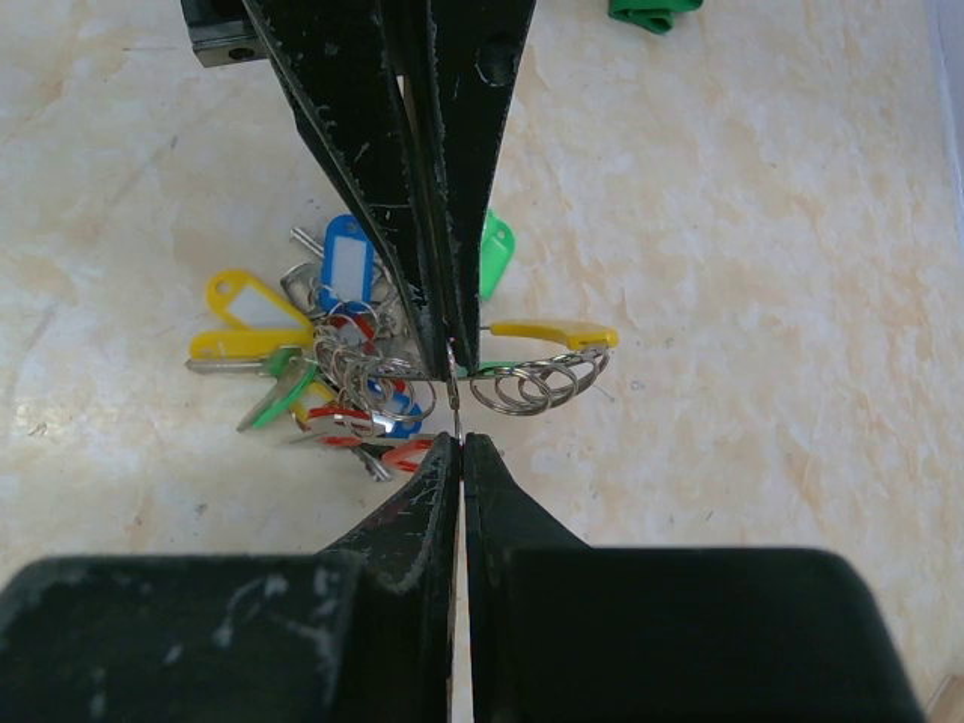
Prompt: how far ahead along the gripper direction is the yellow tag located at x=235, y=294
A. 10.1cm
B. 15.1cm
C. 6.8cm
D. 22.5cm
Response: A

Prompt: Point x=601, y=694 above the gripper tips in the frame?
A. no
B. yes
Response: A

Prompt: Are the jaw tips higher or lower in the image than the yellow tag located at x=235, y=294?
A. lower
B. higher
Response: A

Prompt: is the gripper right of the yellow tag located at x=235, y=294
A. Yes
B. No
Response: A

